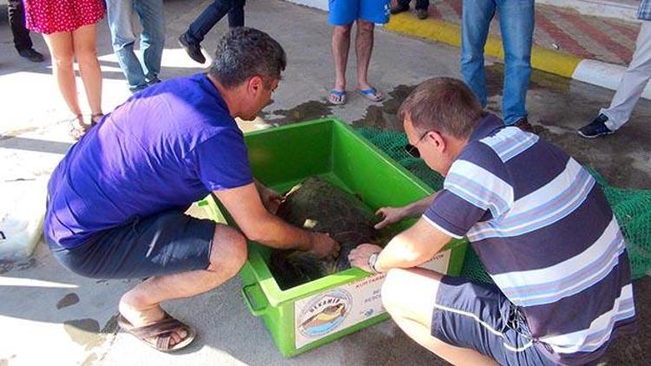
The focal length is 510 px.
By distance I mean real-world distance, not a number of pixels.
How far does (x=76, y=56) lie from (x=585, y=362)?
297cm

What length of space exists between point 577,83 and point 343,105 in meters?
2.05

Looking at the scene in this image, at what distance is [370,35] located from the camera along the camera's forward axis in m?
3.66

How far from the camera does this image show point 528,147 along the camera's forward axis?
1.29 m

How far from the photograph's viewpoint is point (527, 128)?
10.6 feet

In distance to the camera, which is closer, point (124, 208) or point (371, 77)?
point (124, 208)

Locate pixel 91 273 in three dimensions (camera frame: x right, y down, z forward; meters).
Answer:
(-0.81, 0.31, 1.74)

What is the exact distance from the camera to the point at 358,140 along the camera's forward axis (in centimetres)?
247

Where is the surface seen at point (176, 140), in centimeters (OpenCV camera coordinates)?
(-45, -13, 153)

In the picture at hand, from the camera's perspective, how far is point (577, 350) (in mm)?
1354

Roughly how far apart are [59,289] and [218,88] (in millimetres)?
1172

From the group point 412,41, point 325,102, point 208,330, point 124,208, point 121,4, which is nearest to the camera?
point 124,208

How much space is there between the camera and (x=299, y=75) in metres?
4.13

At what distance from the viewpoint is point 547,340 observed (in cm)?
137

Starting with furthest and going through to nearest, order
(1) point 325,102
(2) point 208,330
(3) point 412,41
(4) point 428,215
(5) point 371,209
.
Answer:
(3) point 412,41 → (1) point 325,102 → (5) point 371,209 → (2) point 208,330 → (4) point 428,215

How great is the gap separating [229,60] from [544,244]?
108cm

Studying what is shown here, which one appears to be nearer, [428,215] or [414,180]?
[428,215]

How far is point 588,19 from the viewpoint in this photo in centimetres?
537

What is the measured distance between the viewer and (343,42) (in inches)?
142

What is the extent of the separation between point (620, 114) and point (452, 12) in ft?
8.75

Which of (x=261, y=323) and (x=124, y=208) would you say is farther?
(x=261, y=323)

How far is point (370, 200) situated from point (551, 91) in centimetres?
229

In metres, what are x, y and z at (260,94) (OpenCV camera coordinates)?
(-0.22, -0.30, 1.69)
